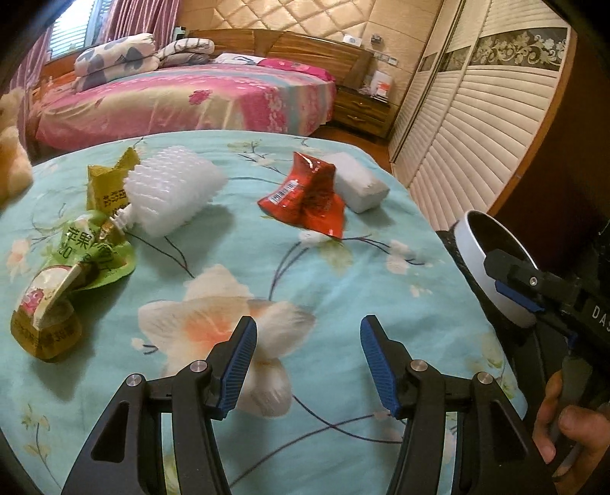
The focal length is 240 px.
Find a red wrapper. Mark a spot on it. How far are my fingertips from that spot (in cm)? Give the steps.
Where the fingertips would meet: pixel (305, 323), depth ~ 13.1 cm
Red wrapper: pixel (305, 200), depth ~ 21.1 cm
Ahead = object depth - fingertip depth = 21.1 - 13.1 = 8.0 cm
Right of the fingertips ~ 0.1 cm
Down from the fingertips ~ -9.0 cm
Straight-line distance = sqrt(ahead**2 + right**2 + down**2) = sqrt(8.0**2 + 0.1**2 + (-9.0)**2) = 12.0 cm
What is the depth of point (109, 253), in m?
0.130
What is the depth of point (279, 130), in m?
0.792
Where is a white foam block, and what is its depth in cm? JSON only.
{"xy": [358, 188], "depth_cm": 23.0}
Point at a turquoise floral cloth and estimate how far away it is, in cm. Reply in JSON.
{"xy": [308, 288], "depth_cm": 17.6}
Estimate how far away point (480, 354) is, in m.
0.175
